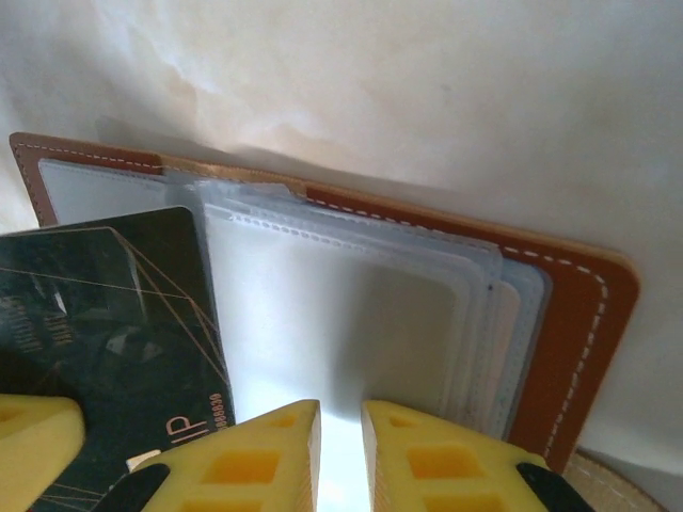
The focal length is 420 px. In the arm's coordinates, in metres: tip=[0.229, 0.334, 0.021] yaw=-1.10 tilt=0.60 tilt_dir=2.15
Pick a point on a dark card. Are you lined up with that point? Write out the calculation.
Dark card: pixel (108, 324)
Going straight down, the gripper lands at: (347, 415)
Error right in the image ≈ -0.050 m
Error up in the image ≈ 0.019 m
Image right, in the arm's axes = (cos(yaw), sin(yaw)) = (cos(-1.10), sin(-1.10)) = (0.454, -0.891)
Image up, in the arm's axes = (-sin(yaw), cos(yaw)) = (0.891, 0.454)
Move = error right × image right + error up × image up = -0.050 × (0.454, -0.891) + 0.019 × (0.891, 0.454) = (-0.006, 0.053) m
New position = tip + move = (0.229, 0.334) + (-0.006, 0.053) = (0.223, 0.387) m
Length of the move = √((-0.006)² + 0.053²) = 0.053 m
Lined up (within 0.02 m)? 0.053 ≥ 0.02, so no
